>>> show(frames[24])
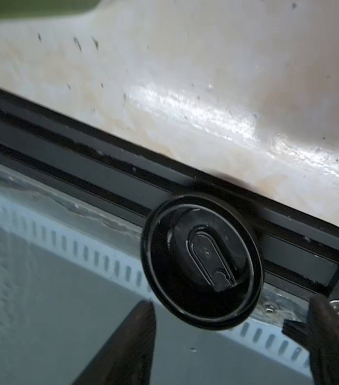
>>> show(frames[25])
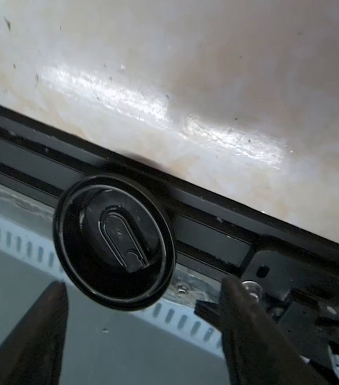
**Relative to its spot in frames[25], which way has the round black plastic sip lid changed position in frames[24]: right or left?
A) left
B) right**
B

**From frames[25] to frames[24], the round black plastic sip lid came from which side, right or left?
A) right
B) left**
B

